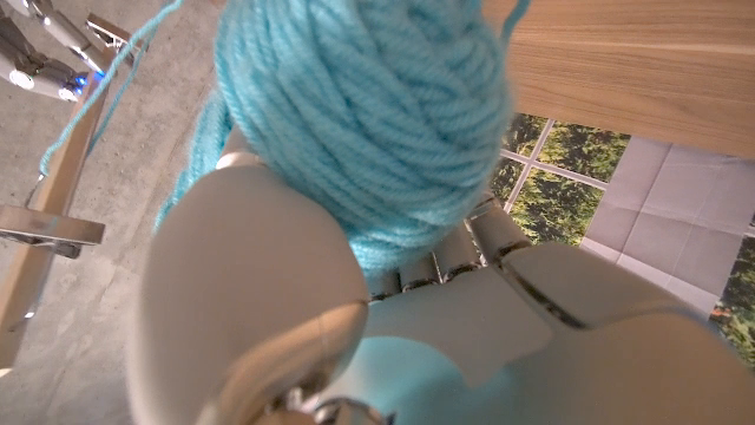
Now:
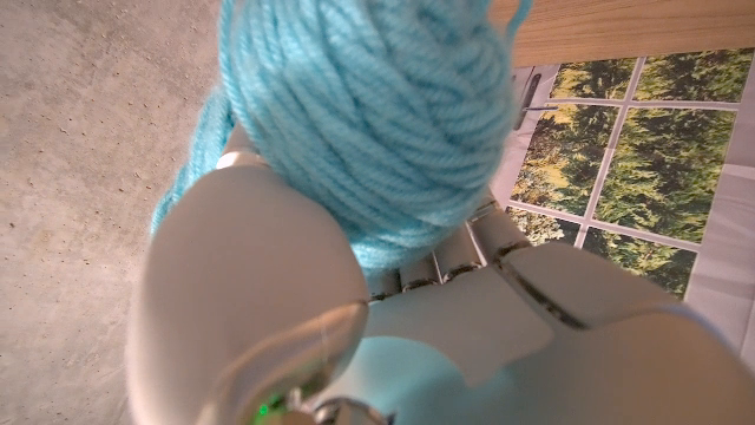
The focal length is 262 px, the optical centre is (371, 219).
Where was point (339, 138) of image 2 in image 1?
moved
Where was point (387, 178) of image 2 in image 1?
moved
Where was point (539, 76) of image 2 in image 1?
hidden
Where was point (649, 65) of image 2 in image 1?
[555, 129]
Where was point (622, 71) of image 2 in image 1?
[534, 129]
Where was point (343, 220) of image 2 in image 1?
moved
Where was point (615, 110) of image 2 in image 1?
[521, 166]
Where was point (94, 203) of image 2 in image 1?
[9, 186]
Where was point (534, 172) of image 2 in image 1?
hidden
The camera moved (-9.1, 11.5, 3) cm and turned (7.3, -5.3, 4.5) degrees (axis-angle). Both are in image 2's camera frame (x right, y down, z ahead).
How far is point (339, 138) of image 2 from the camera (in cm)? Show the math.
Same point in image 1: it moved, so can't triangulate
Depth by eye: about 6.8 cm
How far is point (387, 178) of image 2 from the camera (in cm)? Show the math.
Same point in image 1: it moved, so can't triangulate
Depth by eye: about 7.2 cm
